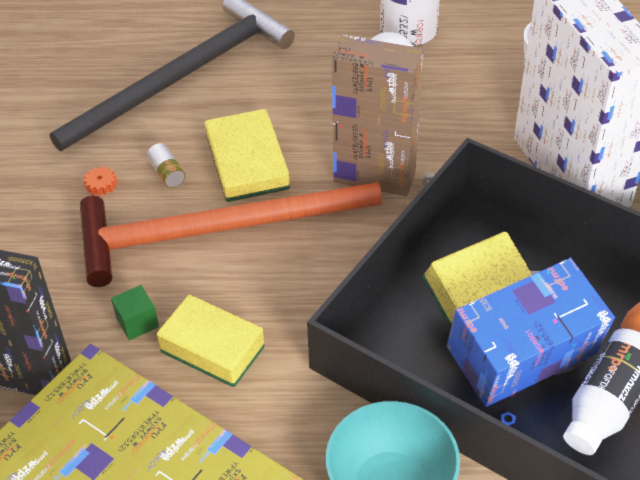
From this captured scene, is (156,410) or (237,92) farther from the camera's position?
(237,92)

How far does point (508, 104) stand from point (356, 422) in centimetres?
50.8

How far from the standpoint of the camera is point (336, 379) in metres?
1.08

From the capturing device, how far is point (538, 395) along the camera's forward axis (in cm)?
107.2

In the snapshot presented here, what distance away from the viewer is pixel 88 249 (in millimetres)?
1178

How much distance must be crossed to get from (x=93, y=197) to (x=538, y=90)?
49.9 centimetres

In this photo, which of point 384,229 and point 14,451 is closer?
point 14,451

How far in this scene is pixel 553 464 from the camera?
0.95m

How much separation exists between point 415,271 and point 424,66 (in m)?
0.34

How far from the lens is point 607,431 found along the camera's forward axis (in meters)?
0.98

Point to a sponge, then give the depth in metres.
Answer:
(211, 340), 1.087 metres

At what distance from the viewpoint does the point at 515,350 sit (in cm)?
99.2

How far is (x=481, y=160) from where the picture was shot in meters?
1.21

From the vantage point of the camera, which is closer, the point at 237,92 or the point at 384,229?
the point at 384,229

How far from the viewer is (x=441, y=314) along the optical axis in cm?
113.9

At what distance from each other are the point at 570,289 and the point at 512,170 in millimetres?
204

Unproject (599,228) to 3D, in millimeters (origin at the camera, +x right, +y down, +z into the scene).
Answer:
(292, -12, 1170)

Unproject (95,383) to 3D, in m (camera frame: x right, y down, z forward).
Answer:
(-0.206, 0.132, 1.026)
